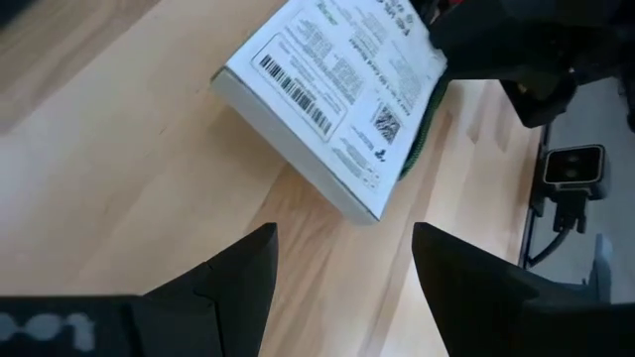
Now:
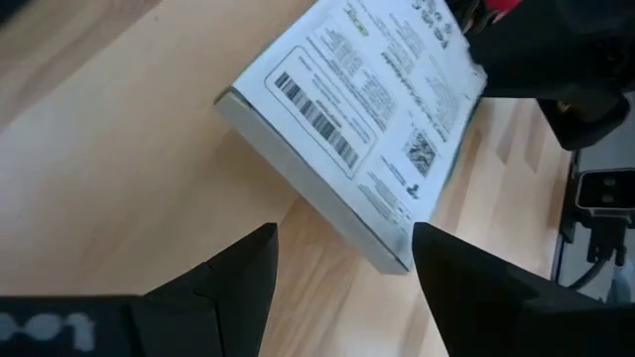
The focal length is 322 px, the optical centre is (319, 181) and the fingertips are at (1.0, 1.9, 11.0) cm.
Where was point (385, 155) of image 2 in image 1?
[355, 124]
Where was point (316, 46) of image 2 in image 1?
[292, 33]
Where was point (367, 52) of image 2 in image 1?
[337, 38]
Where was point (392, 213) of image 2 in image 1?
[362, 172]
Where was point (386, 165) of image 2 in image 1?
[356, 132]
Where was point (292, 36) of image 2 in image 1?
[272, 25]
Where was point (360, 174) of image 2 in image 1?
[334, 139]
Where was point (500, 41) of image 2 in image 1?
[453, 28]
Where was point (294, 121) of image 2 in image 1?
[277, 95]
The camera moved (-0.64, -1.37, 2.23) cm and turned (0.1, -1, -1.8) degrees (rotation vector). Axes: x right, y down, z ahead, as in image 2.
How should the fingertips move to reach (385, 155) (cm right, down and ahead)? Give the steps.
Match in image 1: (355, 124)
Lens distortion: small
Without the rotation = (355, 124) rotated by (-0.1, 1, 1.8) degrees = (362, 126)
Parallax in y = 126 − 155 = -29 px
Pixels from centre = 126 − 181 = -55 px
Depth = (focal length × move down − pixels from centre × move ahead) ÷ parallax = (322 × (-1.37) − (-55) × 2.23) ÷ (-29) = (-441.14 − (-122.65)) ÷ (-29) = -318.49 ÷ (-29) = 11.0 cm
Right of the camera = (x − centre x) × depth ÷ focal length = (385 − 319) × 11.0 ÷ 322 = 2.3 cm
Down from the camera = (y − centre y) × depth ÷ focal length = (155 − 181) × 11.0 ÷ 322 = -0.9 cm
Offset = (right, down, depth) − fingertips = (2.3, -0.9, 11.0) − (1.0, 1.9, 11.0) = (1.3, -2.8, 0.0) cm
Between the fingers? no
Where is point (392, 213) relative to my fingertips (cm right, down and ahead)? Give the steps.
Match in image 1: (362, 172)
Lens distortion: small
Without the rotation = (362, 172) rotated by (-0.1, 1, 1.8) degrees = (368, 174)
Parallax in y = 174 − 213 = -39 px
Pixels from centre = 174 − 181 = -7 px
Depth = (focal length × move down − pixels from centre × move ahead) ÷ parallax = (322 × (-1.37) − (-7) × 2.23) ÷ (-39) = (-441.14 − (-15.61)) ÷ (-39) = -425.53 ÷ (-39) = 10.9 cm
Right of the camera = (x − centre x) × depth ÷ focal length = (392 − 319) × 10.9 ÷ 322 = 2.5 cm
Down from the camera = (y − centre y) × depth ÷ focal length = (213 − 181) × 10.9 ÷ 322 = 1.1 cm
Offset = (right, down, depth) − fingertips = (2.5, 1.1, 10.9) − (1.0, 1.9, 11.0) = (1.5, -0.8, -0.1) cm
Between the fingers? yes
